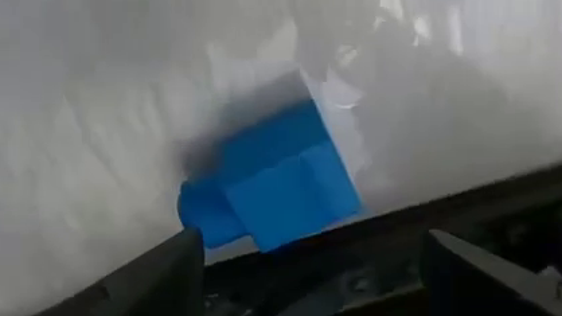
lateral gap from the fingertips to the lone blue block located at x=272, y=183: 1.2 centimeters left
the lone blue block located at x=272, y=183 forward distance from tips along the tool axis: 2.9 centimeters
